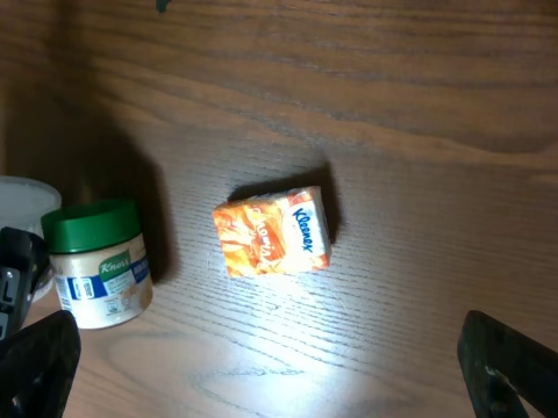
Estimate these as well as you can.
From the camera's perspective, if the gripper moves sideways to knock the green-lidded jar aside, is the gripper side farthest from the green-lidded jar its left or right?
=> right
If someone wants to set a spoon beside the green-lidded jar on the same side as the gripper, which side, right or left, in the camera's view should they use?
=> right
